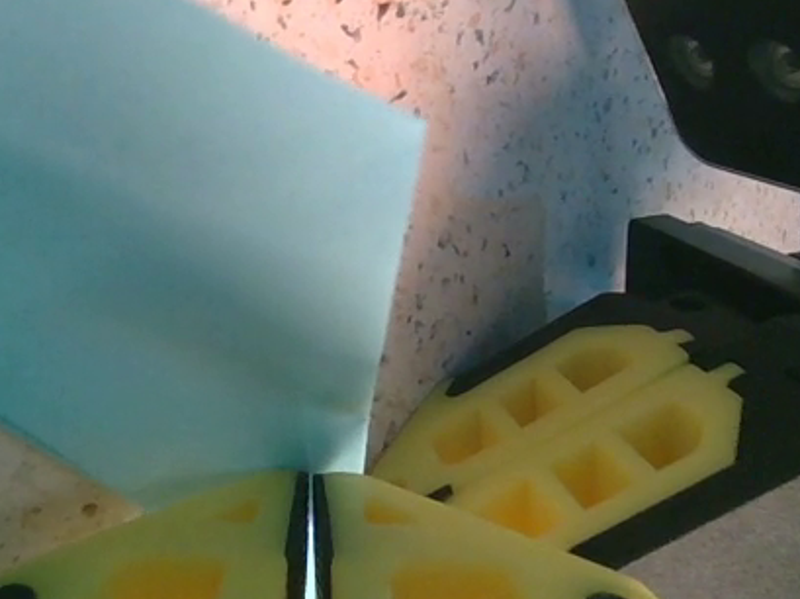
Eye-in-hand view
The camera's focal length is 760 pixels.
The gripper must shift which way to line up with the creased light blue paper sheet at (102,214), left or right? Left!
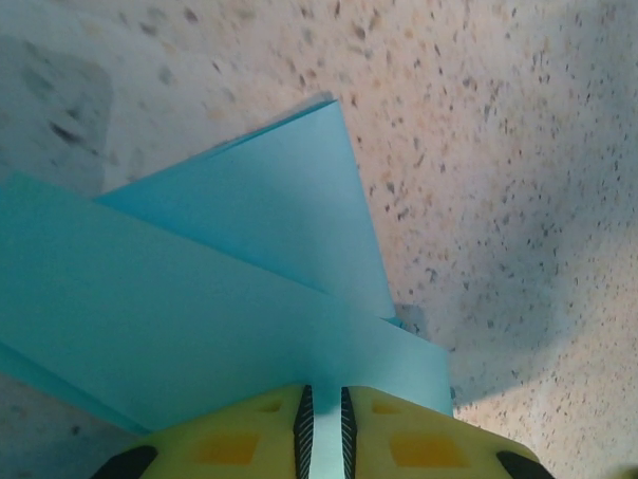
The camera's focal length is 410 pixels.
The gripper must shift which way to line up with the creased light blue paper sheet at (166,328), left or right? Left!
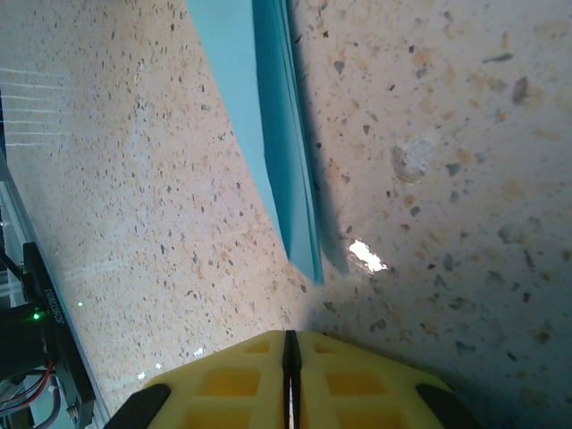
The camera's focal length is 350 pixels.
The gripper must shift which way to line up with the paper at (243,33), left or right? Left!
